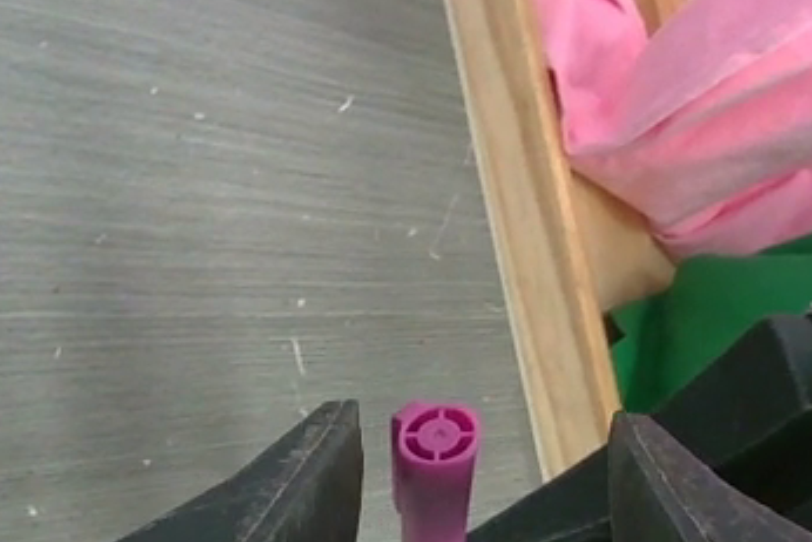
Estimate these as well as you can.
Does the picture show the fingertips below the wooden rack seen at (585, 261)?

Yes.

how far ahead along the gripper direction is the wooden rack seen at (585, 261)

The remaining forward travel before the fingers are even with the wooden rack seen at (585, 261) is 26.2 cm.

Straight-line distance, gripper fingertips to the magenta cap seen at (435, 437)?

The magenta cap seen at (435, 437) lies roughly 1.7 cm from the fingertips.

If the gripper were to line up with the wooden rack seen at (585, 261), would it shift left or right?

Relative to the gripper, the wooden rack seen at (585, 261) is on the right.

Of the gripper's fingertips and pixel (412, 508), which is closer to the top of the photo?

The gripper's fingertips are closer to the top edge than pixel (412, 508).

